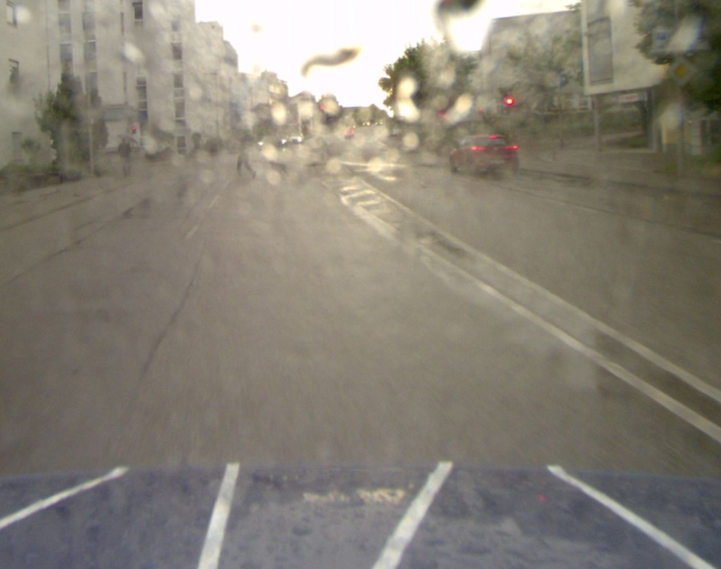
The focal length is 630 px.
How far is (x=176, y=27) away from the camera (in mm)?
58208

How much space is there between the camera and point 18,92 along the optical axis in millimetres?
25916

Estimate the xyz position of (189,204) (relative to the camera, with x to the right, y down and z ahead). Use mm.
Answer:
(-4411, -1936, 15361)

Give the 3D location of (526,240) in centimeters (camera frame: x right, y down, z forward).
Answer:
(239, -75, 1033)

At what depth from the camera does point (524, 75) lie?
177ft

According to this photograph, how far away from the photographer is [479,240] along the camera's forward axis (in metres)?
10.4

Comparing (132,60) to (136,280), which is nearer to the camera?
(136,280)

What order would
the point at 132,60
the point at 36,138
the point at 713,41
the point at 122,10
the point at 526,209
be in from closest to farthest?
the point at 526,209
the point at 713,41
the point at 36,138
the point at 122,10
the point at 132,60

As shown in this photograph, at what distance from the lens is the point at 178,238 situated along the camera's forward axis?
10.5 m

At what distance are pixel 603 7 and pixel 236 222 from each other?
26869mm

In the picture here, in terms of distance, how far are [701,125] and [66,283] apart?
22.6 metres

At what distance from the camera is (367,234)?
35.9 ft

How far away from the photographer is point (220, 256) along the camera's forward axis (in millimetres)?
8845

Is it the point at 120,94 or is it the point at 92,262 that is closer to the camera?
the point at 92,262

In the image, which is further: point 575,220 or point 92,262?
point 575,220

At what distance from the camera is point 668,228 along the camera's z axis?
461 inches

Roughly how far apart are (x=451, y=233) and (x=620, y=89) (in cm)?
2435

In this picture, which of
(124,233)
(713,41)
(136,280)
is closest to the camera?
(136,280)

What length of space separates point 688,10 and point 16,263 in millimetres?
19131

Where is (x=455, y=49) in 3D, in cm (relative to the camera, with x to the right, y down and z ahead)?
(831, -2129, 5697)

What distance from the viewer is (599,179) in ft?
68.1

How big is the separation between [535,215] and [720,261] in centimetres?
441

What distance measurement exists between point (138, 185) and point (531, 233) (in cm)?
1509
